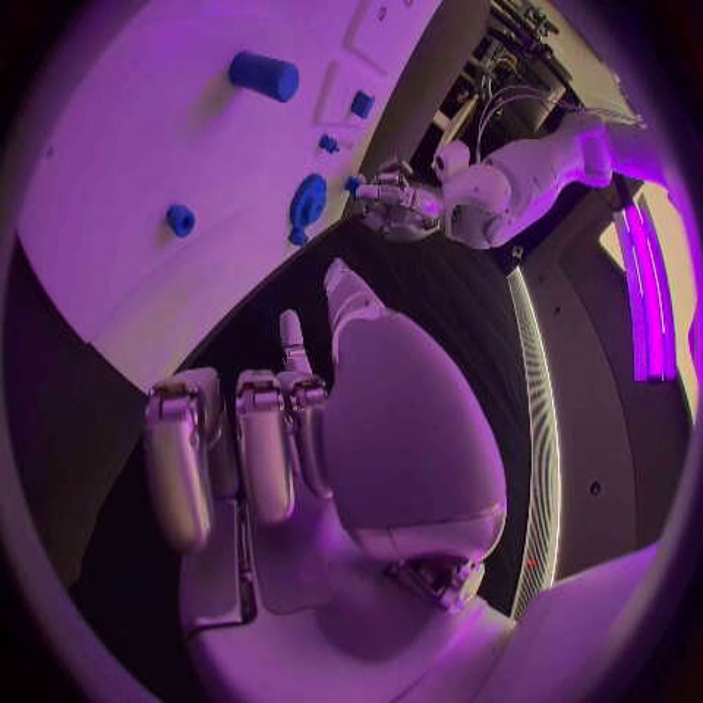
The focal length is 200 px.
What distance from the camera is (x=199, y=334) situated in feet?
0.586

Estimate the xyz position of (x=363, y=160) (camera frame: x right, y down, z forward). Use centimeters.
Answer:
(2.9, -26.3, 27.7)

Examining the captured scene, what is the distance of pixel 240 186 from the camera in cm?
11.5

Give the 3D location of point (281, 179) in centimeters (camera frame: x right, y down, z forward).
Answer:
(-6.3, -13.4, 15.7)

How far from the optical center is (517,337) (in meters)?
1.454

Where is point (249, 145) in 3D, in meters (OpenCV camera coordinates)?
(-0.065, -0.111, 0.095)

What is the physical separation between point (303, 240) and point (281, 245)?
1.17 inches

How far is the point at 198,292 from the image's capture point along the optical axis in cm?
14.4

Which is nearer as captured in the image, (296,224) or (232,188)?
(232,188)

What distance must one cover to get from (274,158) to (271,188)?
0.087 feet

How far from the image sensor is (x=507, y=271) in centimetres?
199.8

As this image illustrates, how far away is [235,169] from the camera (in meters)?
0.098

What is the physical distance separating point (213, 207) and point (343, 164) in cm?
21.1

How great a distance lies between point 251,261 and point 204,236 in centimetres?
8.5

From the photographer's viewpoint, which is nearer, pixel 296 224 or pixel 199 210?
pixel 199 210

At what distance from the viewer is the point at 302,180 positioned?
18.7 centimetres

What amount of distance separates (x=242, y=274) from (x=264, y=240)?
0.129 ft

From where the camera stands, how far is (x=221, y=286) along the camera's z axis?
6.86 inches

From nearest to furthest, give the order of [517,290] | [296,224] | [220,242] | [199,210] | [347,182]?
[199,210] < [220,242] < [296,224] < [347,182] < [517,290]

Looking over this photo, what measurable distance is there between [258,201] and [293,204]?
0.191ft

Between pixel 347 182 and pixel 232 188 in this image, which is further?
pixel 347 182

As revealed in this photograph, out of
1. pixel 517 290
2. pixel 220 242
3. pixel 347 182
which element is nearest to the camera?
pixel 220 242

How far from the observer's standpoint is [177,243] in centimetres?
8.9
